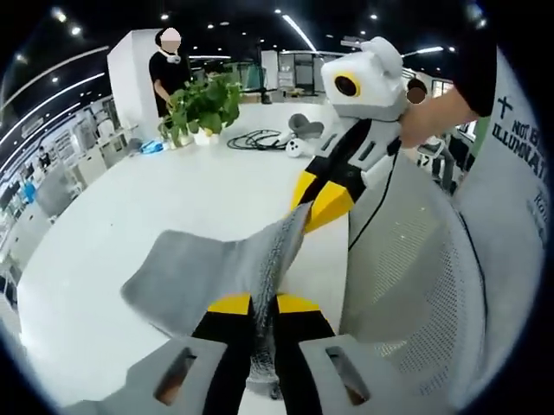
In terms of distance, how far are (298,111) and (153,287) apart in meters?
1.351

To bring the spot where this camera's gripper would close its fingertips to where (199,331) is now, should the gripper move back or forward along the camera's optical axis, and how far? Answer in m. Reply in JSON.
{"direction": "back", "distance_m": 0.062}

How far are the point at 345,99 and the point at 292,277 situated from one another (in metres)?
0.251

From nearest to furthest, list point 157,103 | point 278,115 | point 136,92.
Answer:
point 278,115
point 157,103
point 136,92

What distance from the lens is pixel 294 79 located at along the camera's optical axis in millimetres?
5153

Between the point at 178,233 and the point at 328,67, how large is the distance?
0.380 meters

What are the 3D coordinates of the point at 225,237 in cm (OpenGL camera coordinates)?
(-8.8, -5.1, -33.9)

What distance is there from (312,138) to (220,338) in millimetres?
761

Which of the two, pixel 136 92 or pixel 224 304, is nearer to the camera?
pixel 224 304

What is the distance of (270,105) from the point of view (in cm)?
146.9

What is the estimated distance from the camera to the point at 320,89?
17.001 feet

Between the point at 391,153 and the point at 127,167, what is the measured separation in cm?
100.3

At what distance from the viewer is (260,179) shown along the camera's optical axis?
49.0 centimetres

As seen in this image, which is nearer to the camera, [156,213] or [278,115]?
[156,213]

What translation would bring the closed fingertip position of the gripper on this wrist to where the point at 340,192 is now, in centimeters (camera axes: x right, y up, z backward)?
(5.7, 6.5, -1.4)

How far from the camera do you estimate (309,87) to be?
5.215 m

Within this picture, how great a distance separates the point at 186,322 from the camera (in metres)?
0.210

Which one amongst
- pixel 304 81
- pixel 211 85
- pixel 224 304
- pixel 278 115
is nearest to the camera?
pixel 224 304

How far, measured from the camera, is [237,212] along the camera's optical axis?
0.392 meters

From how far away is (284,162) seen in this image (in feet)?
1.830

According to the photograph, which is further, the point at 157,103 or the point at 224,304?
the point at 157,103

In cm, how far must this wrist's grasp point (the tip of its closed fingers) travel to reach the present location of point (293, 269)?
16.9

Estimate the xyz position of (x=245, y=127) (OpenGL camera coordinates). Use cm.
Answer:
(-13.9, 44.2, -90.0)

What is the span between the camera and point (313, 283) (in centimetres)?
26.2

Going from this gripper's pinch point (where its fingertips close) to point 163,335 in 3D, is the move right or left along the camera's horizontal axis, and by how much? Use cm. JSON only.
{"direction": "left", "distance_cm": 15.8}

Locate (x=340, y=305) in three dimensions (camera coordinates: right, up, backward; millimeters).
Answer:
(101, -139, -229)

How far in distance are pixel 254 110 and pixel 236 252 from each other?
1319 mm
